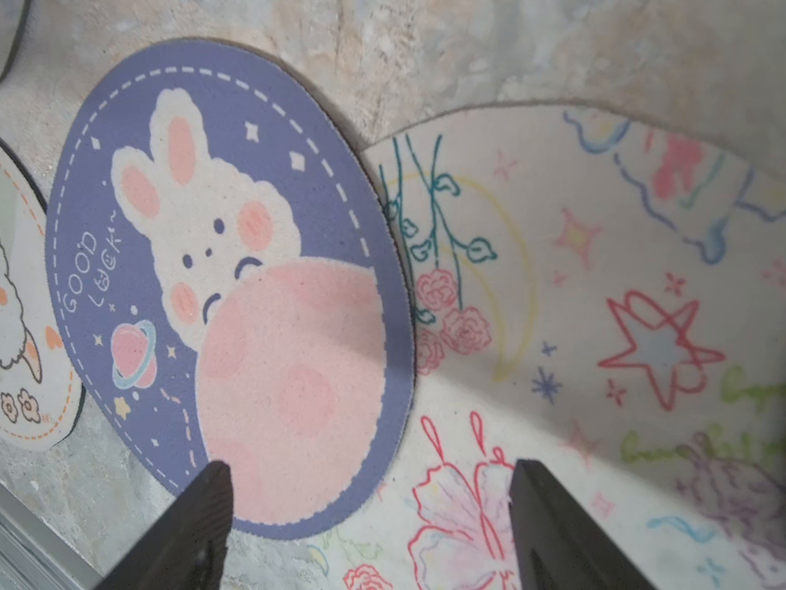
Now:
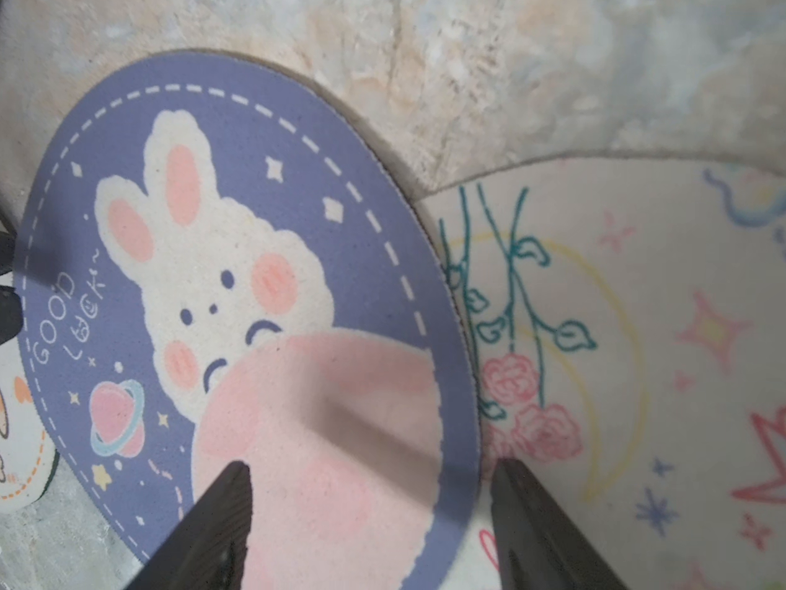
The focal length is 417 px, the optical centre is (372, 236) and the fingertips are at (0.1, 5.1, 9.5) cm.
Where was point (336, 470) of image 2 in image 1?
[308, 375]
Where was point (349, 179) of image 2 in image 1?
[308, 136]
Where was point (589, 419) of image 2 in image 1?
[495, 316]
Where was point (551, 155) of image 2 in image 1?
[456, 108]
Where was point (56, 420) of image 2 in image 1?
[84, 361]
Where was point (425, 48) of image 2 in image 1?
[361, 28]
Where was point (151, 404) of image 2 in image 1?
[161, 339]
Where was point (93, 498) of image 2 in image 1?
[116, 428]
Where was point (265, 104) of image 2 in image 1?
[243, 79]
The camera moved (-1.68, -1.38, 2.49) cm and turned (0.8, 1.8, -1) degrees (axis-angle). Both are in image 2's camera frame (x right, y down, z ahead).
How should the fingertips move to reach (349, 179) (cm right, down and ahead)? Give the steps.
Same point in image 1: (308, 136)
Lens distortion: small
Corrected for the turn = (308, 136) rotated by (-0.8, -1.8, 1) degrees = (296, 140)
Shift in x = 296 - 349 = -53 px
Pixels from centre = 296 - 372 = -76 px
Depth = (focal length × move right - pixels from centre × move ahead) / shift = (417 × (-1.68) - (-76) × 2.49) / (-53) = (-700.56 - (-189.24)) / (-53) = -511.32 / (-53) = 9.6 cm
Right of the camera = (x - centre x) × depth / focal length = (349 - 372) × 9.6 / 417 = -0.5 cm
Down from the camera = (y - centre y) × depth / focal length = (179 - 236) × 9.6 / 417 = -1.3 cm
From the fingertips = (right, down, depth) - fingertips = (-0.5, -1.3, 9.6) - (0.1, 5.1, 9.5) = (-0.6, -6.4, 0.1) cm
Is that point where the fingertips would close? no
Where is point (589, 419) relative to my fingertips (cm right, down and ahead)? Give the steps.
Same point in image 1: (495, 316)
Lens distortion: small
Corrected for the turn = (495, 316) rotated by (-0.8, -1.8, 1) degrees = (480, 323)
Shift in x = 480 - 589 = -109 px
Pixels from centre = 480 - 372 = 108 px
Depth = (focal length × move right - pixels from centre × move ahead) / shift = (417 × (-1.68) - 108 × 2.49) / (-109) = (-700.56 - 268.92) / (-109) = -969.48 / (-109) = 8.9 cm
Right of the camera ≈ 4.6 cm
Down from the camera ≈ 3.6 cm
From the fingertips = (right, down, depth) - fingertips = (4.6, 3.6, 8.9) - (0.1, 5.1, 9.5) = (4.5, -1.5, -0.6) cm
Is that point where the fingertips would close? maybe
